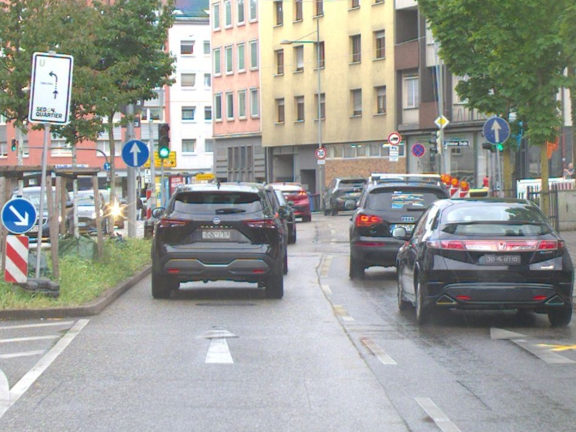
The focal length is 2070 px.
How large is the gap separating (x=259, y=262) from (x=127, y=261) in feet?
16.3

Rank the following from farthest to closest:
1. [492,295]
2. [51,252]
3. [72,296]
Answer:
[51,252] → [72,296] → [492,295]

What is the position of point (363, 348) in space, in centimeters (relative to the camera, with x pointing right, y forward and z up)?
(71, 1948, -123)

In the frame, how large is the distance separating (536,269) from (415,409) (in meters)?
8.42

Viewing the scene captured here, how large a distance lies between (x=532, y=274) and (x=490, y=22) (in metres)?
23.4

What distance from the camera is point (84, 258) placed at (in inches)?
1194

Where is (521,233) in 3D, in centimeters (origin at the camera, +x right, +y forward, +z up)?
(255, 2274, -19)

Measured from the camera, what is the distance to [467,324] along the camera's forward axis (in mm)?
23054

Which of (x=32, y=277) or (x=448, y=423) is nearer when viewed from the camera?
(x=448, y=423)

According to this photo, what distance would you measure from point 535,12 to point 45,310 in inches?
609

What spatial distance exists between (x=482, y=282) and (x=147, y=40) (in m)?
17.8

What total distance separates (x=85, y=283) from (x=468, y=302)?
17.3 feet

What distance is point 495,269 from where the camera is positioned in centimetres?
2283

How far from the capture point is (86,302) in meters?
24.4

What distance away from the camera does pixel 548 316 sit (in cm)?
2286

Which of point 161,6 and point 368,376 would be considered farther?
point 161,6

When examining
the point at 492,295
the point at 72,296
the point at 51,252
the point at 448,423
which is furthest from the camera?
the point at 51,252

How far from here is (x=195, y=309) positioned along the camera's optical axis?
2489 centimetres

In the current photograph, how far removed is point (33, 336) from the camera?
20706 mm

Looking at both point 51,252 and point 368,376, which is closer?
point 368,376

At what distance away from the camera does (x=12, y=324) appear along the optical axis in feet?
73.6

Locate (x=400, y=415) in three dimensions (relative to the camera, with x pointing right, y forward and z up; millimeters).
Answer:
(759, 14040, -1345)

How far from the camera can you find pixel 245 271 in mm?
27941
